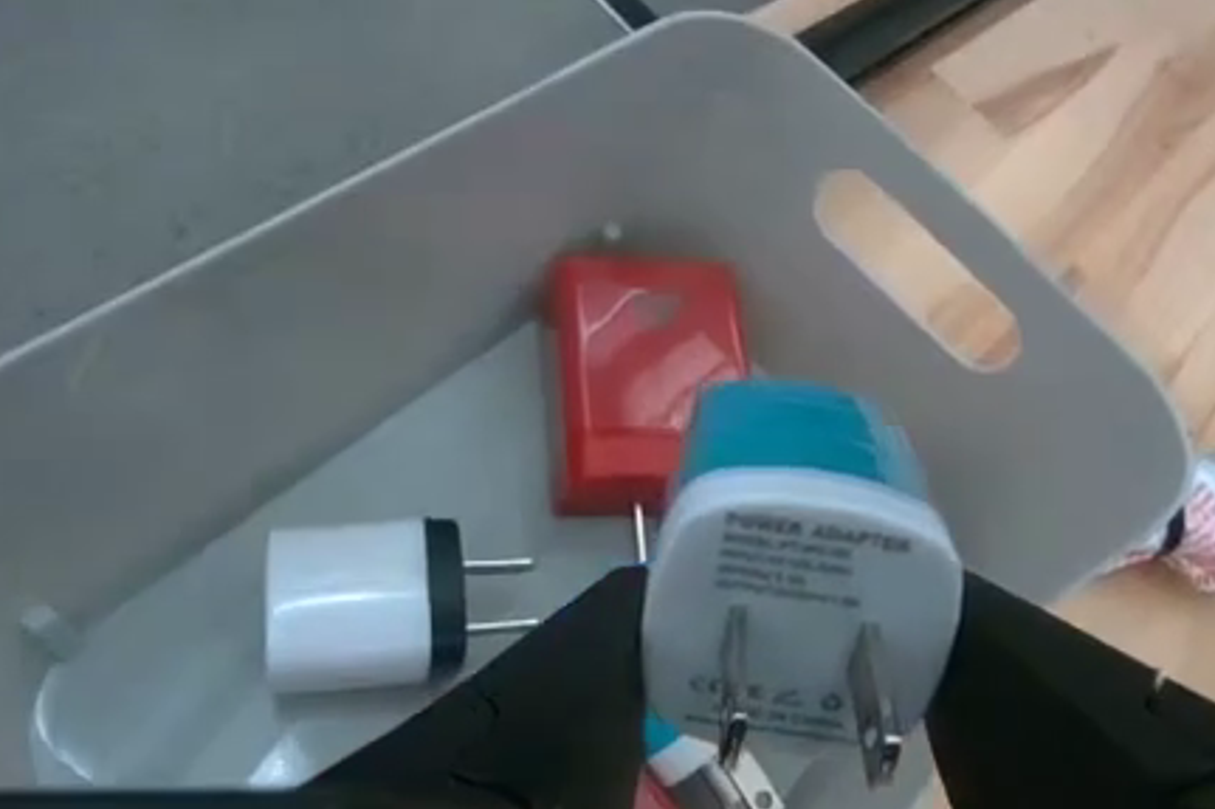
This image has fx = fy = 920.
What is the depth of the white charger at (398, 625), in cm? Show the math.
Physical size ≈ 3.1 cm
Edge pixels: (393, 523), (402, 683)
Size in the image = sqrt((402 - 393)^2 + (683 - 523)^2) = 160 px
Depth = focal length * physical size / size in the image = 920 * 3.1 / 160 = 17.8 cm
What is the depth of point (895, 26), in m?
0.34
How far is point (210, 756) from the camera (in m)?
0.18
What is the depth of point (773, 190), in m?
0.22
